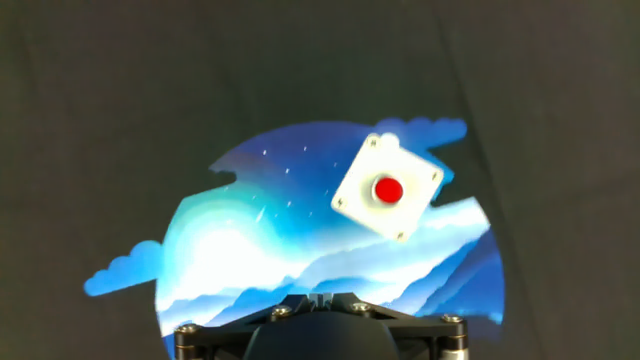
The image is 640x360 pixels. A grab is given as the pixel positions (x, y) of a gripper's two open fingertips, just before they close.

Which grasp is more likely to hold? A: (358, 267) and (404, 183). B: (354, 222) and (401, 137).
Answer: B

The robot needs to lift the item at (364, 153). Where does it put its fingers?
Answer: [[344, 160], [421, 217]]

